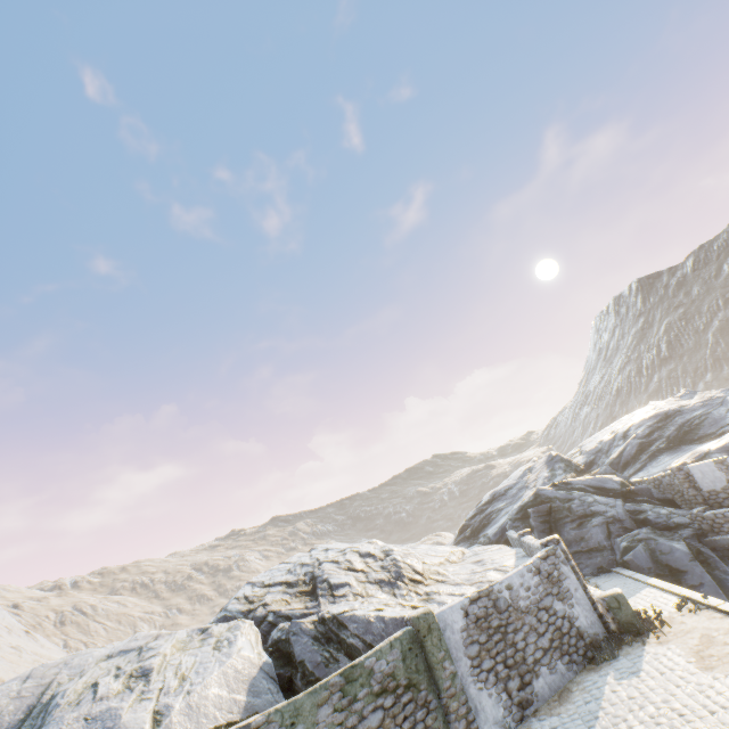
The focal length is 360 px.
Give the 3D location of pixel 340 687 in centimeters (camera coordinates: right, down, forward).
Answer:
(-59, 772, 872)

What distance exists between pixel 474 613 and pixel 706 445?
22452mm

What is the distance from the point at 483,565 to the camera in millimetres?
18938

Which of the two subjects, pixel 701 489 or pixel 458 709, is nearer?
pixel 458 709

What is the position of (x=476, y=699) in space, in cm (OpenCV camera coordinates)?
(292, 873, 948)

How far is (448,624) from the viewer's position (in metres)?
10.2

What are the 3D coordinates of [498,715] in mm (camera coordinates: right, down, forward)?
(3468, 9106, 9445)

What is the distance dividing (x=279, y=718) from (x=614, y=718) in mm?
7584

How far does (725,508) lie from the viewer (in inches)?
659

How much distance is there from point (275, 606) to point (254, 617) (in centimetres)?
100

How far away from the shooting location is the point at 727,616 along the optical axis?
1033 cm

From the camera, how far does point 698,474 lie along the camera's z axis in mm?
17984

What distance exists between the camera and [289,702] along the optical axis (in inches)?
327

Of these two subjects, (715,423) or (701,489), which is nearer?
(701,489)

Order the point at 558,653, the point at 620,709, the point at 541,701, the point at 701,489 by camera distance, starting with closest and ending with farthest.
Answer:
the point at 620,709
the point at 541,701
the point at 558,653
the point at 701,489

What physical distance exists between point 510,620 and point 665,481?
1528 cm

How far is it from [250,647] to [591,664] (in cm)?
1051

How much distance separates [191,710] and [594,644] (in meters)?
11.7

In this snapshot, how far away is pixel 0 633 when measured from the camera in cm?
4756

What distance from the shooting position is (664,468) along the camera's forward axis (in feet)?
76.3

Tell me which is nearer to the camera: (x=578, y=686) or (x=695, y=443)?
(x=578, y=686)

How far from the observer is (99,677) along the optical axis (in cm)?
1086

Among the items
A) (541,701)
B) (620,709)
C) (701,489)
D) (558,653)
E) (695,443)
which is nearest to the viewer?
(620,709)
